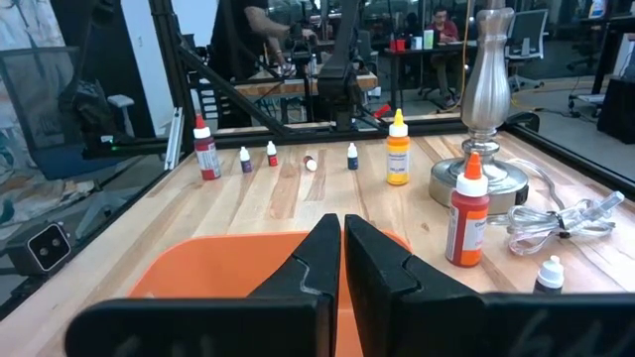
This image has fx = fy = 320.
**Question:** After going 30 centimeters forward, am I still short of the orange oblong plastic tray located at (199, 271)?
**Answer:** no

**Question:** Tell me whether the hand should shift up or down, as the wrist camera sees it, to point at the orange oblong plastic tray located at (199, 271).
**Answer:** Down, in its own frame.

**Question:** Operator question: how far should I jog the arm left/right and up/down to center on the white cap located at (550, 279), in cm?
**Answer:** Slide 18.6 centimeters to the right and 11.9 centimeters down.

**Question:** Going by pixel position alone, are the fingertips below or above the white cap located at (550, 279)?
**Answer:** The fingertips appear above the white cap located at (550, 279) in the photo.

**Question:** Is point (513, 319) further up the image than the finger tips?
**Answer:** No.

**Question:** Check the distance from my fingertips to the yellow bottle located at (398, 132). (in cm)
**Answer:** Around 40.6 centimeters to the yellow bottle located at (398, 132).

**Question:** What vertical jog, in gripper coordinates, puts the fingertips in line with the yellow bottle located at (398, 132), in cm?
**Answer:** The up/down offset of the yellow bottle located at (398, 132) from the tool axis, in the tool frame, is 5.3 centimeters down.

